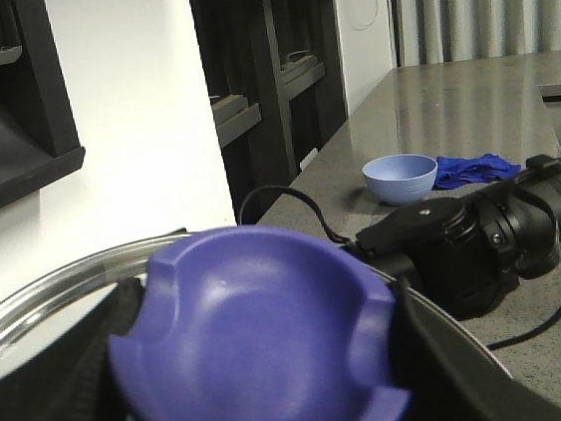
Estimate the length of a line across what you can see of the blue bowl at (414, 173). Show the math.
Actual span ~ 12.8 cm
Edges: (365, 179), (434, 179)
Span in pixels = 434 - 365 = 69 px
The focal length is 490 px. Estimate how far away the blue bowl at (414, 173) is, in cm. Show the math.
Distance = focal length * actual span / span in pixels = 490 * 12.8 / 69 = 90.9 cm
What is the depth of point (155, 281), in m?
0.10
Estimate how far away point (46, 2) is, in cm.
54.2
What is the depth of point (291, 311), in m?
0.10
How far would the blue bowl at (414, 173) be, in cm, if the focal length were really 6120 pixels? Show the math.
Distance = focal length * actual span / span in pixels = 6120 * 12.8 / 69 = 1135.3 cm
